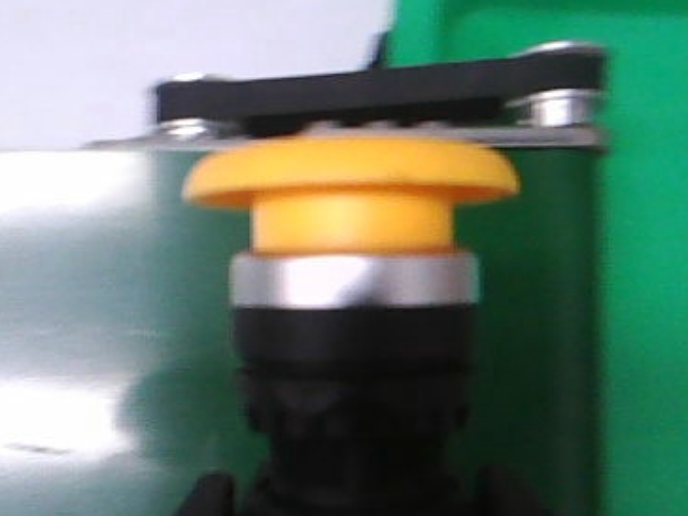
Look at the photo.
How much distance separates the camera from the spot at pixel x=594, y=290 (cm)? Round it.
~23cm.
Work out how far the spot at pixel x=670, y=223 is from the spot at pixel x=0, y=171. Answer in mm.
~210mm.
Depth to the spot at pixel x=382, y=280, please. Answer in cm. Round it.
~9cm.
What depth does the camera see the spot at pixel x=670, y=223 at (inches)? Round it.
~12in.
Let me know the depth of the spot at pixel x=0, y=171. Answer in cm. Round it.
~21cm.
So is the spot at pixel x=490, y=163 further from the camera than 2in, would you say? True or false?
True.
